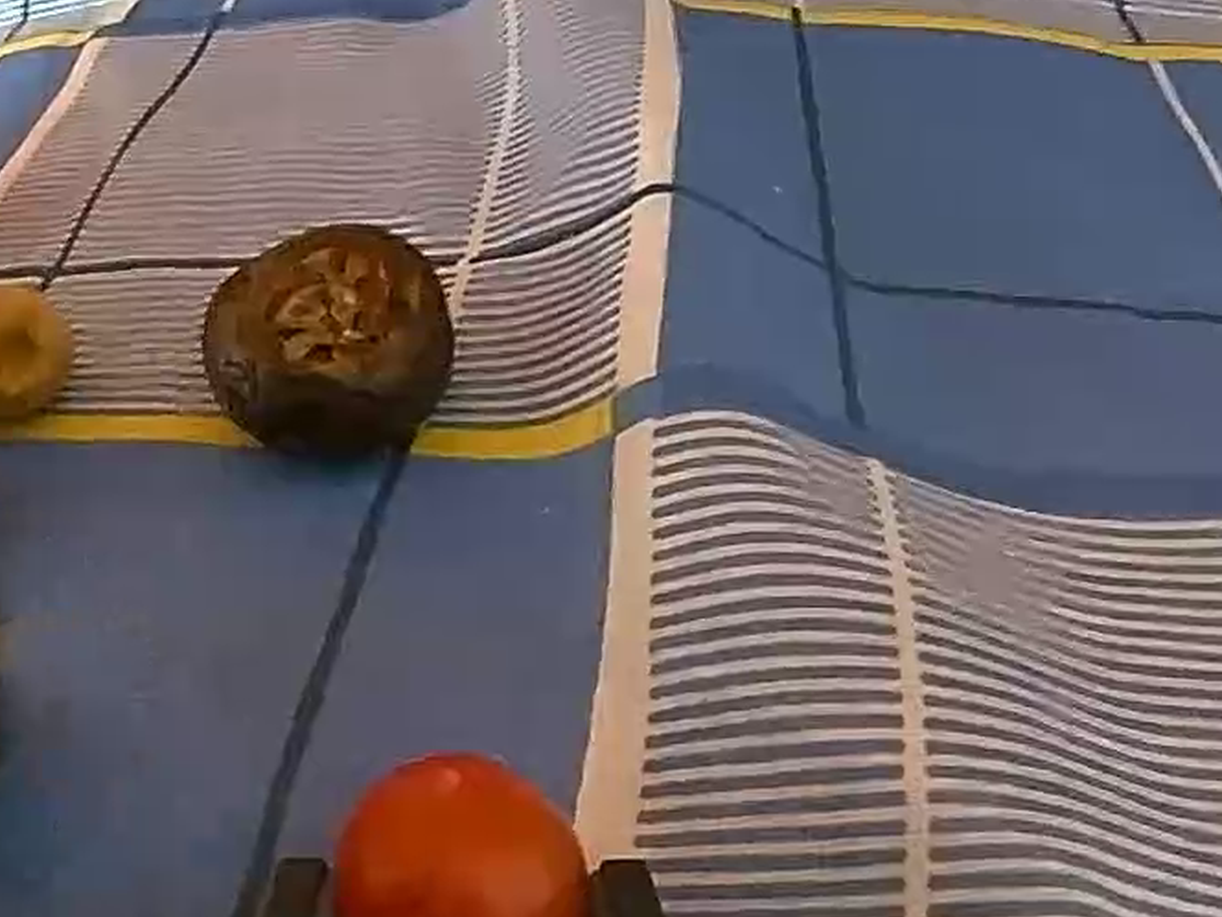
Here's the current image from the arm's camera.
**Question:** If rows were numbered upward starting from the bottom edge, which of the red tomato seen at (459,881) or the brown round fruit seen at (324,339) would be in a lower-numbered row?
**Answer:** the red tomato

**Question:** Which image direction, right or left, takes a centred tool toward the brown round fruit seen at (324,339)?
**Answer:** left

